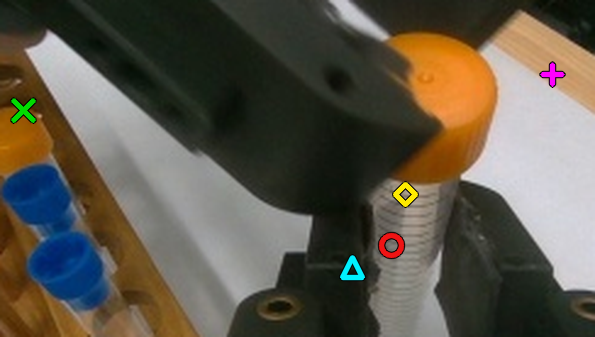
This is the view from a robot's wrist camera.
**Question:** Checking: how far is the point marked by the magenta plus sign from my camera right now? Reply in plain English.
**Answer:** The point marked by the magenta plus sign sits about 44.2 cm away.

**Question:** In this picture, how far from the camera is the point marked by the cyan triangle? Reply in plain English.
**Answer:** Roughly 7.3 cm.

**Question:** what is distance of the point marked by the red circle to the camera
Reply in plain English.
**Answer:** 9.3 cm from the camera.

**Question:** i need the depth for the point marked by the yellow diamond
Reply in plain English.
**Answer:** Its depth is about 8.4 cm.

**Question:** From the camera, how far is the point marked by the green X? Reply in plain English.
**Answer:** About 18.2 cm from the camera.

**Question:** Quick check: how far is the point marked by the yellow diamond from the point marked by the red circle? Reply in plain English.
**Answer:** Close to 1.4 cm.

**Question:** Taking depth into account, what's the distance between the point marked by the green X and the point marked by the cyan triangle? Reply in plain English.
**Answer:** About 14.9 cm apart.

